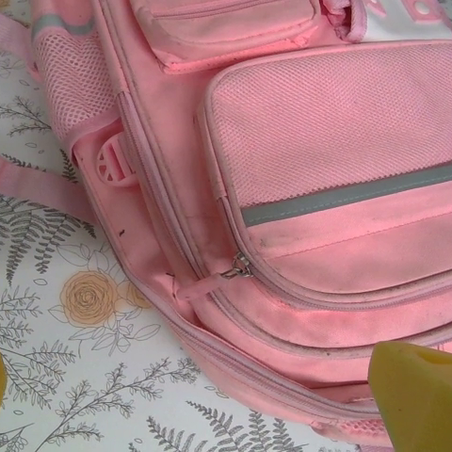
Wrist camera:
Moving the pink plastic buckle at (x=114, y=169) away from the photo's centre by pulling: which side is the puller on, right or left?
Answer:
left
To swap the places of the pink plastic buckle and the grey strip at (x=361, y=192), which way in the image must the pink plastic buckle move, left or right?
Answer:
right
When the grey strip is dragged toward the photo's centre, which side of it leads, right or left?
Answer:
left
